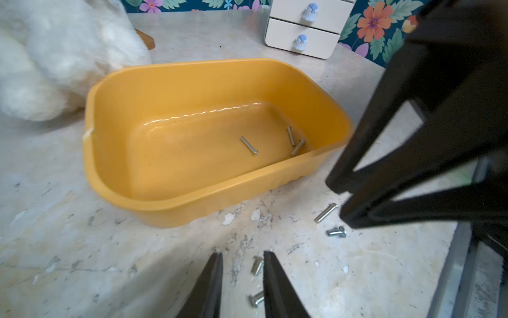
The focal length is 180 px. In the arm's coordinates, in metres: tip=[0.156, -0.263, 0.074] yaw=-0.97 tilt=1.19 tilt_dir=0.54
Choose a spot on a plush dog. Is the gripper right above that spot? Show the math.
Plush dog: at (66, 42)
Spot straight below the gripper: (232, 282)
Offset right in the picture ≈ -0.146 m
Offset up in the picture ≈ 0.128 m
Picture right, in the arm's axes = (cos(yaw), sin(yaw)) = (cos(-0.97), sin(-0.97)) = (0.565, -0.825)
Picture up, in the arm's axes = (-sin(yaw), cos(yaw)) = (0.825, 0.565)
Move = offset right · picture right + offset up · picture up = -0.146 · (0.565, -0.825) + 0.128 · (0.825, 0.565) = (0.023, 0.193) m
Target = tip + move = (0.156, -0.263) + (0.023, 0.193) = (0.179, -0.070) m
Length of the move = √(0.023² + 0.193²) = 0.194 m
Lined up (within 0.02 m)? 0.194 ≥ 0.02, so no
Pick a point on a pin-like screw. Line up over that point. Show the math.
Pin-like screw: at (258, 260)
Spot straight below the gripper: (232, 282)
Offset right in the picture ≈ 0.021 m
Offset up in the picture ≈ 0.017 m
Picture right, in the arm's axes = (cos(yaw), sin(yaw)) = (cos(-0.97), sin(-0.97)) = (0.565, -0.825)
Picture up, in the arm's axes = (-sin(yaw), cos(yaw)) = (0.825, 0.565)
Move = offset right · picture right + offset up · picture up = 0.021 · (0.565, -0.825) + 0.017 · (0.825, 0.565) = (0.026, -0.008) m
Target = tip + move = (0.156, -0.263) + (0.026, -0.008) = (0.182, -0.271) m
Length of the move = √(0.026² + (-0.008)²) = 0.027 m
Lined up before the move (within 0.02 m)? 0.027 ≥ 0.02, so no
